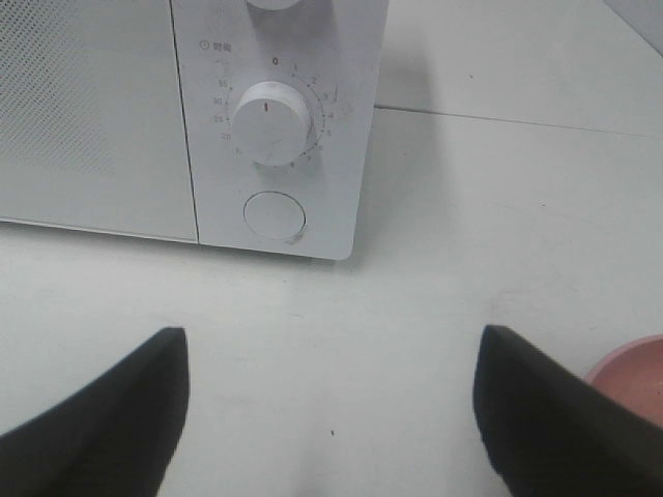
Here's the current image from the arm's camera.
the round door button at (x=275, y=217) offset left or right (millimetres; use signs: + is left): +29
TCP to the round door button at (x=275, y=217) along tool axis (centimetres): 18
